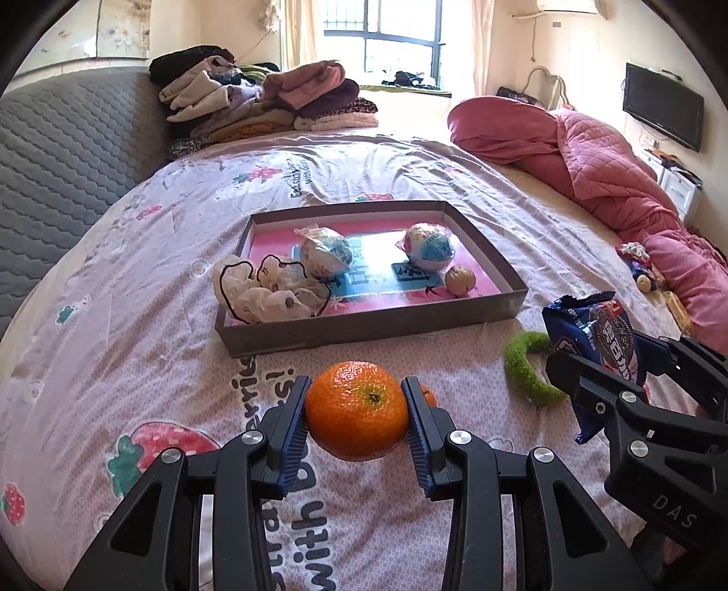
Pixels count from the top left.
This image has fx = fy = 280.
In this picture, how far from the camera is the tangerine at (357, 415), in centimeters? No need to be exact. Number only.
9
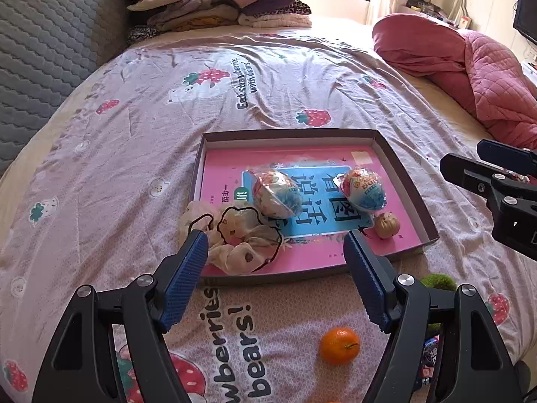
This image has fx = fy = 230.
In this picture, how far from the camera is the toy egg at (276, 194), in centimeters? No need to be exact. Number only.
25
